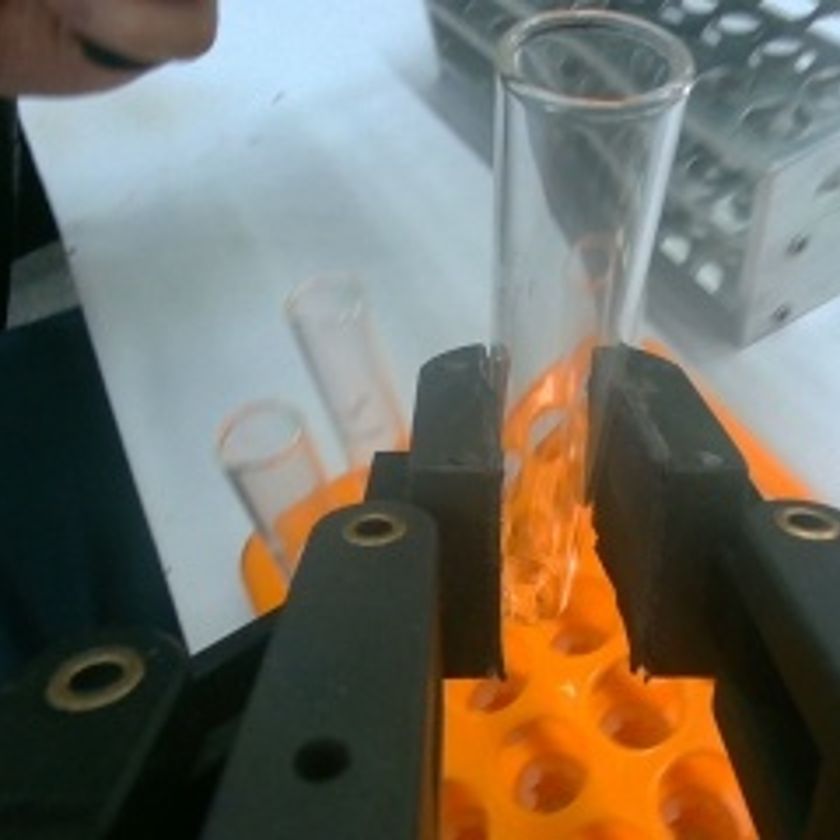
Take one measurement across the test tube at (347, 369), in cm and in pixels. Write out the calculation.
Physical size ≈ 1.3 cm
Edges: (316, 380), (382, 358)
Size in pixels = √((382 − 316)² + (380 − 358)²) = 70 px
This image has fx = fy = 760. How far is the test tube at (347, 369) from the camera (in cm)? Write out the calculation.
Distance from the camera = focal length × physical size ÷ size in pixels = 760 × 1.3 ÷ 70 = 14.1 cm
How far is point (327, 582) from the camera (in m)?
0.066
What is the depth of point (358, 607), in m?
0.063
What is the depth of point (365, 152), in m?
0.370
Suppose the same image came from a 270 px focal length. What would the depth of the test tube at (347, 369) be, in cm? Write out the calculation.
Distance from the camera = focal length × physical size ÷ size in pixels = 270 × 1.3 ÷ 70 = 5.0 cm
